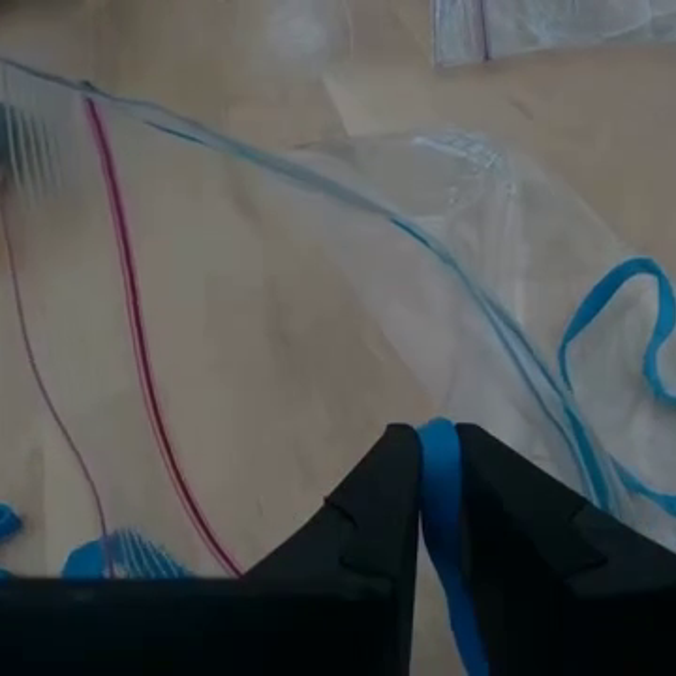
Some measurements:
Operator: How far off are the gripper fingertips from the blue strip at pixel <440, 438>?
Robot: Close to 1.0cm.
